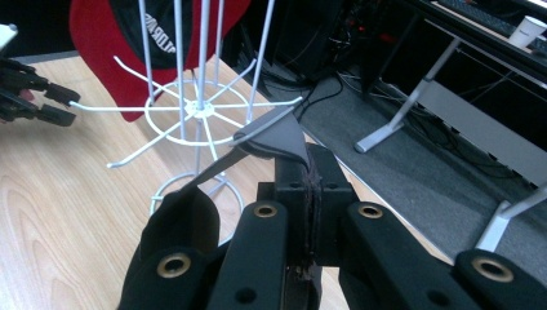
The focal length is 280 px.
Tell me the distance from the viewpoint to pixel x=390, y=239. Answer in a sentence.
It's 6.2 cm away.
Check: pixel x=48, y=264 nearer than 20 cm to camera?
No
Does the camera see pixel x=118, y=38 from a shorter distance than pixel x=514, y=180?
Yes
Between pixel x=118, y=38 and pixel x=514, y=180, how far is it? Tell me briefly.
approx 220.8 cm
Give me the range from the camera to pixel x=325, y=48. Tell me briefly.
About 165.5 cm from the camera.
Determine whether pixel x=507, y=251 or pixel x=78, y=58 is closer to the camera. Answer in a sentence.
It's pixel x=78, y=58.
